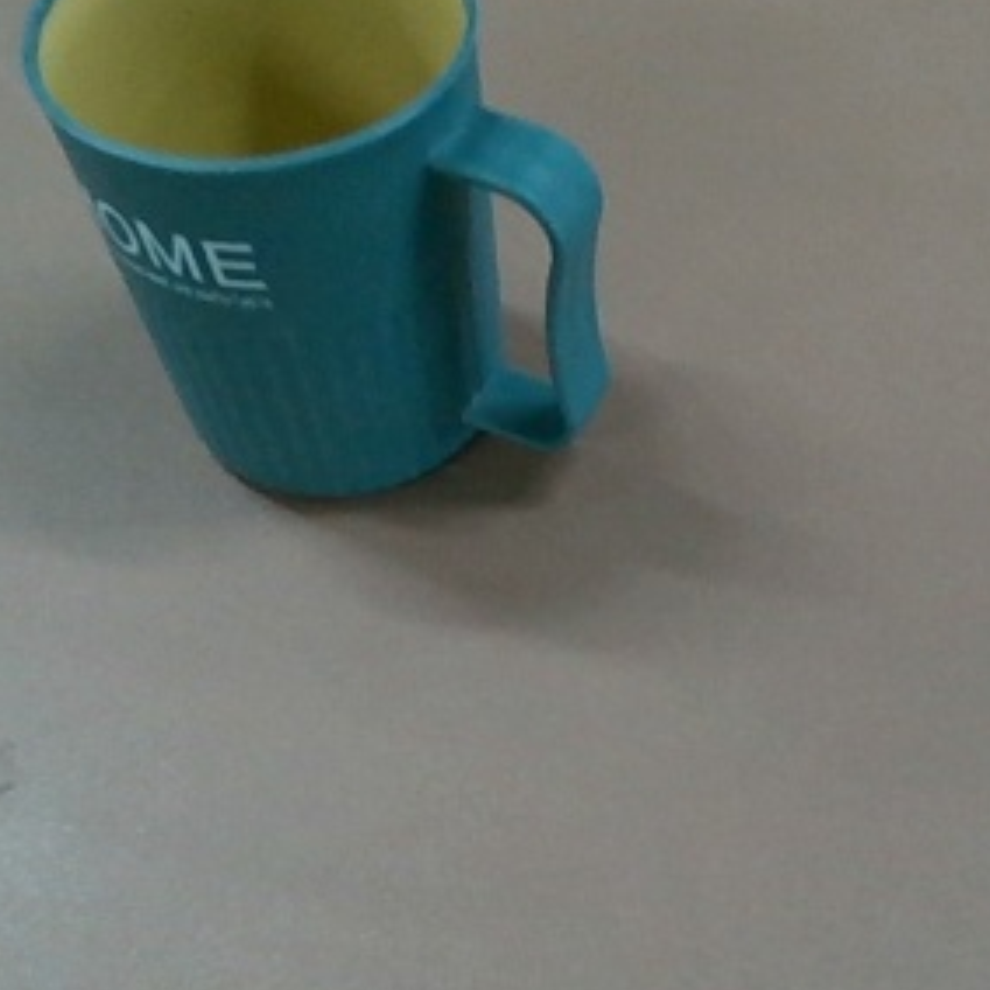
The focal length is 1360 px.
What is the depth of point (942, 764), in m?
0.275
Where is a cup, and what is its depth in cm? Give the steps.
Location: (257, 61)
Edges: (130, 288), (495, 112)
Span in pixels = √((495 - 130)² + (288 - 112)²) = 405 px
True span ≈ 7.9 cm
Distance = focal length · true span / span in pixels = 1360 · 7.9 / 405 = 26.5 cm
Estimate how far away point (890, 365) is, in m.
0.331
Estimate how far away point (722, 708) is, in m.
0.282
